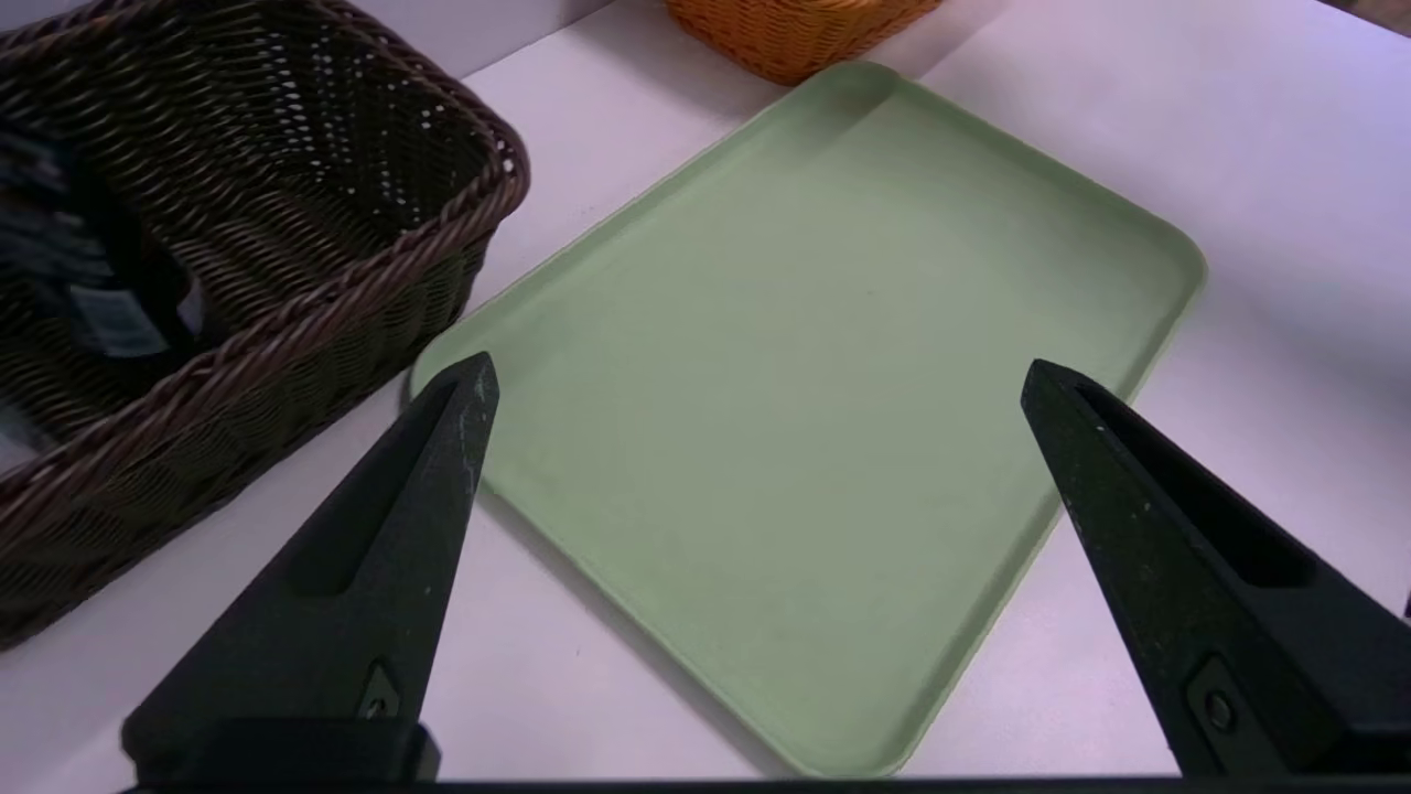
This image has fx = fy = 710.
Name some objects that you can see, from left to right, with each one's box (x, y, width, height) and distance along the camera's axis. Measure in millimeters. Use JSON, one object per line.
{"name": "dark brown wicker basket", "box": [0, 0, 529, 648], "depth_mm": 379}
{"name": "black bottle", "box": [0, 121, 226, 275], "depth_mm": 255}
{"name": "green tray", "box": [412, 64, 793, 712], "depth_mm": 347}

